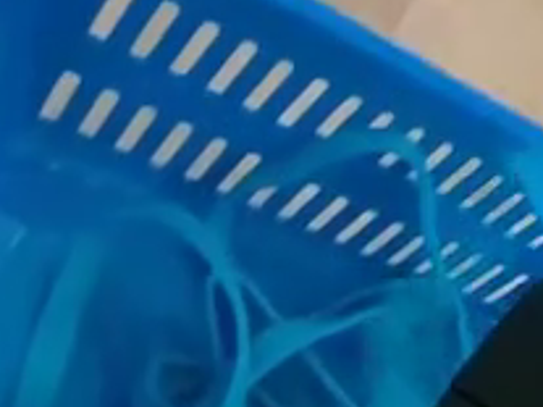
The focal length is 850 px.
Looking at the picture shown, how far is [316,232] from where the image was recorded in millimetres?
192

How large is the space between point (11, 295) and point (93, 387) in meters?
0.022

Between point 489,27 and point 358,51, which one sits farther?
point 489,27

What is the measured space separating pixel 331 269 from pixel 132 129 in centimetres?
5.4

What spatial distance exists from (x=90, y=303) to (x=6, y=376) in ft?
0.063

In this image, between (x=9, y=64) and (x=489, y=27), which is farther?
(x=489, y=27)

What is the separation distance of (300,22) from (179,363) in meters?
0.071

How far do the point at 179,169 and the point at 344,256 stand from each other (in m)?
0.043

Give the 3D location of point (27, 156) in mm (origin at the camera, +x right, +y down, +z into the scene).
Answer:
(-45, -9, 176)

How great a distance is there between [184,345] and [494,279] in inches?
2.82

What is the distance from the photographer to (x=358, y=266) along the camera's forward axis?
198 mm

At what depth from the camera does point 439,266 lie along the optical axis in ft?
0.642

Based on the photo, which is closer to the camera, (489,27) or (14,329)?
(14,329)

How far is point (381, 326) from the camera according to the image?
7.69 inches

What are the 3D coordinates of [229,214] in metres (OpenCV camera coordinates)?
(-0.008, 0.002, 0.187)

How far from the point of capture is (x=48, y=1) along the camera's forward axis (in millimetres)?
147

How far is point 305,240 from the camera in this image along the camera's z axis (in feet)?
0.634

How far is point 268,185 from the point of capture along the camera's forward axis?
181mm

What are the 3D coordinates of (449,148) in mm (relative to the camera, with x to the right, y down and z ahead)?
(36, -11, 167)

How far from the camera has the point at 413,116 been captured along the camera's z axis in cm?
16.1

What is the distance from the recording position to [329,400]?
0.597 feet
